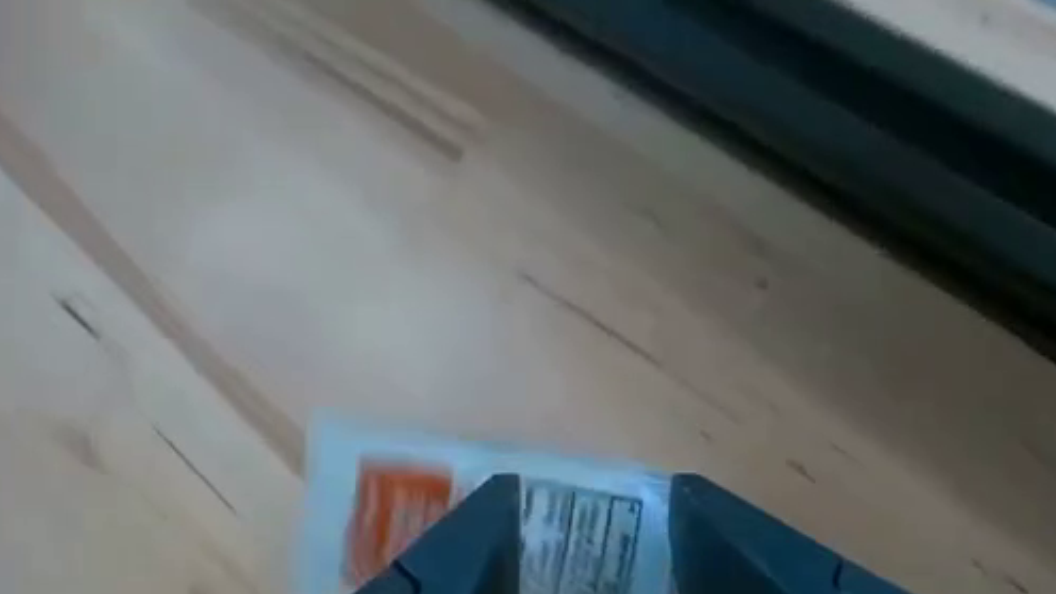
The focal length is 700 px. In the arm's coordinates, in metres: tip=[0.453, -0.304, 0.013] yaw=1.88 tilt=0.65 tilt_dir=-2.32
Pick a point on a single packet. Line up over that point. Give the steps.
Single packet: at (580, 556)
Spot straight below the gripper: (616, 503)
Offset right in the image ≈ -0.006 m
Offset up in the image ≈ -0.010 m
Image right, in the arm's axes = (cos(yaw), sin(yaw)) = (cos(1.88), sin(1.88)) = (-0.304, 0.953)
Image up, in the arm's axes = (-sin(yaw), cos(yaw)) = (-0.953, -0.304)
Move = offset right × image right + offset up × image up = -0.006 × (-0.304, 0.953) + (-0.010) × (-0.953, -0.304) = (0.011, -0.003) m
Target = tip + move = (0.453, -0.304) + (0.011, -0.003) = (0.464, -0.307) m
Distance to move = √(0.011² + (-0.003)²) = 0.011 m
Lined up before the move (within 0.02 m)? 0.011 < 0.02, so yes
